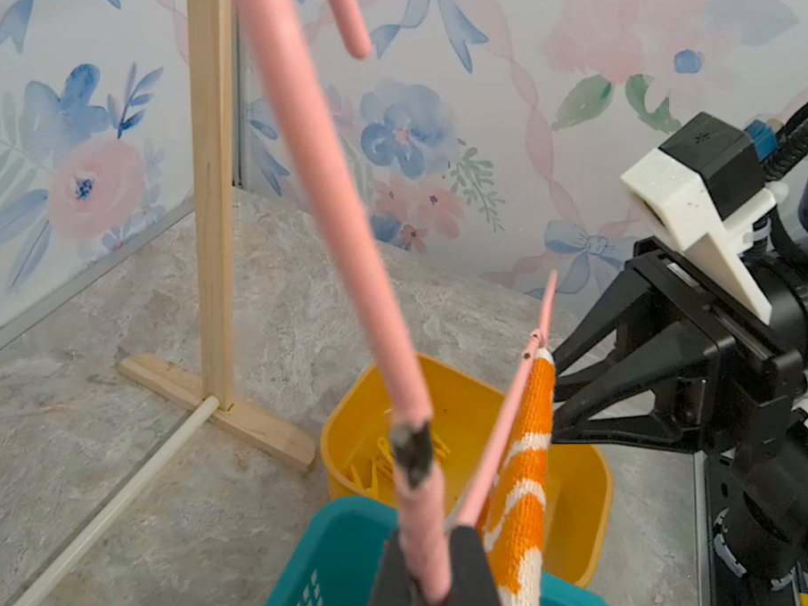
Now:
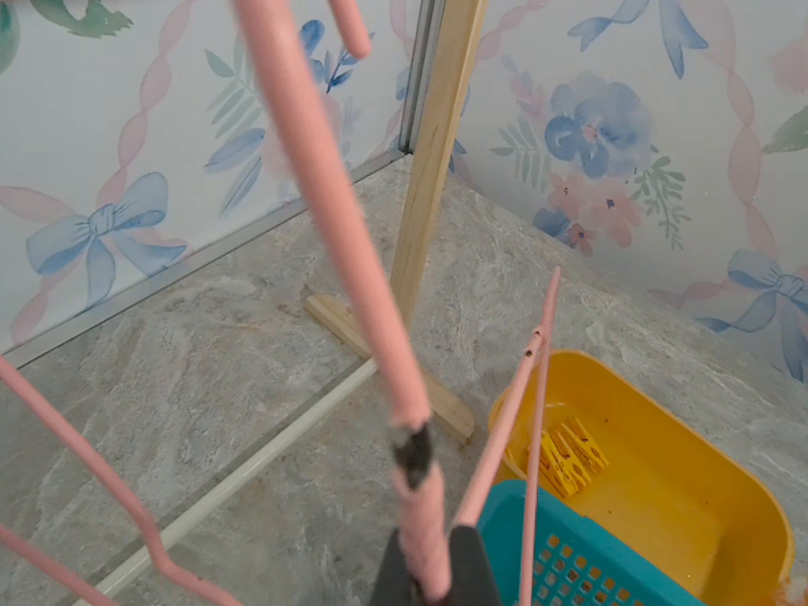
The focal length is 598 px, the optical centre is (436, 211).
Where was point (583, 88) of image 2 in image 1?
[387, 94]
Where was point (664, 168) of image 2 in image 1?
[473, 158]
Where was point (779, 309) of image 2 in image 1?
[593, 268]
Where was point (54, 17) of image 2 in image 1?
out of view
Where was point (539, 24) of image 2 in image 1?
[334, 38]
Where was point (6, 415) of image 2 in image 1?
out of view
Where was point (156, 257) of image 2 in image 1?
out of view
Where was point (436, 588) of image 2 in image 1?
on the gripper
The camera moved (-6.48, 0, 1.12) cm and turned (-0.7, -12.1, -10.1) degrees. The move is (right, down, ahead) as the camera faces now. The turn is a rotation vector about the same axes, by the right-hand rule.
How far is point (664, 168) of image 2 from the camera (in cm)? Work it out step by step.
In image 1: (473, 158)
Lens distortion: small
Corrected for the turn = (473, 158) rotated by (0.7, 12.1, 10.1) degrees = (613, 168)
Parallax in x = 613 - 664 = -51 px
Pixels from centre = 613 - 436 = 177 px
Depth = (focal length × move right - pixels from centre × move ahead) / parallax = (598 × (-6.48) - 177 × 1.12) / (-51) = (-3875.04 - 198.24) / (-51) = -4073.28 / (-51) = 79.9 cm
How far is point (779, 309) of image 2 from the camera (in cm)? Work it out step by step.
In image 1: (593, 268)
Lens distortion: small
Corrected for the turn = (593, 268) rotated by (0.7, 12.1, 10.1) degrees = (724, 305)
Parallax in x = 724 - 779 = -55 px
Pixels from centre = 724 - 436 = 288 px
Depth = (focal length × move right - pixels from centre × move ahead) / parallax = (598 × (-6.48) - 288 × 1.12) / (-55) = (-3875.04 - 322.56) / (-55) = -4197.6 / (-55) = 76.3 cm
